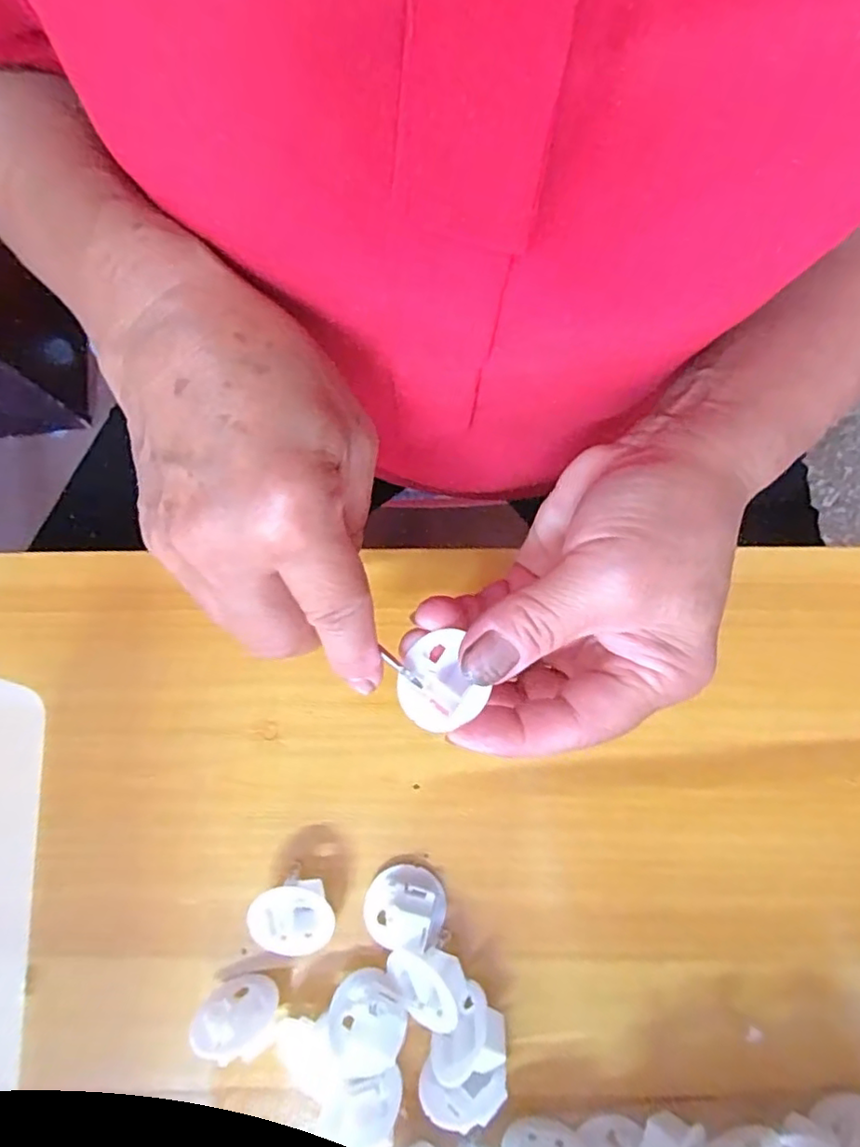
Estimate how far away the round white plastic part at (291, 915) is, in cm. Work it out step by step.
Endpoints: (246, 916), (335, 916)
Real size ≈ 3.6 cm
Size in pixels = 335 − 246 = 89 px
Focal length ≈ 610 px
Distance from the camera = focal length × real size ÷ size in pixels = 610 × 3.6 ÷ 89 = 24.7 cm
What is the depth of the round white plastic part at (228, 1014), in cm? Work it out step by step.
Endpoints: (232, 979), (231, 1063)
Real size ≈ 3.3 cm
Size in pixels = √((232 − 231)² + (1063 − 979)²) = 84 px
Distance from the camera = focal length × real size ÷ size in pixels = 610 × 3.3 ÷ 84 = 24.0 cm
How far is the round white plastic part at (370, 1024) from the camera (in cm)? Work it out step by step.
Endpoints: (365, 968), (365, 1078)
Real size ≈ 4.2 cm
Size in pixels = 1078 − 968 = 110 px
Distance from the camera = focal length × real size ÷ size in pixels = 610 × 4.2 ÷ 110 = 23.3 cm
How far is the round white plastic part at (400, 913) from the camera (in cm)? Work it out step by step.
Endpoints: (404, 863), (404, 949)
Real size ≈ 3.5 cm
Size in pixels = 949 − 863 = 86 px
Distance from the camera = focal length × real size ÷ size in pixels = 610 × 3.5 ÷ 86 = 24.8 cm
